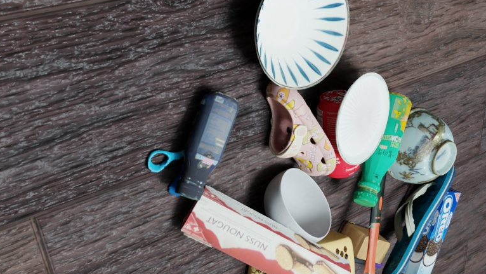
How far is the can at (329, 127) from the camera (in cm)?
102.3
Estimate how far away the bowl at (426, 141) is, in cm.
119.2
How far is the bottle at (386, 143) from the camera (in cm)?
107.3
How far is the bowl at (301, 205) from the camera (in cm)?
100.3
